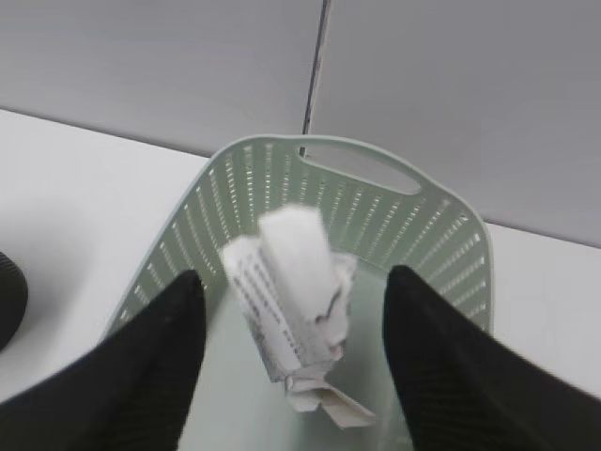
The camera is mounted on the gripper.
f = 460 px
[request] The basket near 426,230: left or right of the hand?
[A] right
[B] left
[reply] A
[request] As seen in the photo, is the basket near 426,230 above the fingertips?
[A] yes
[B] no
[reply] A
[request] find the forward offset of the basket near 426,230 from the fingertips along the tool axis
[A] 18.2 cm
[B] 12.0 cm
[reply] B
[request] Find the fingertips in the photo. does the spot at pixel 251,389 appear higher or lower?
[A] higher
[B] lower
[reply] B
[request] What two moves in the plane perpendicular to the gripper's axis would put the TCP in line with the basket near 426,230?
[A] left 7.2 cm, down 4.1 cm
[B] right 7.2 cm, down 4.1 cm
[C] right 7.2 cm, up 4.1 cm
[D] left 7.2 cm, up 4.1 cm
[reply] B
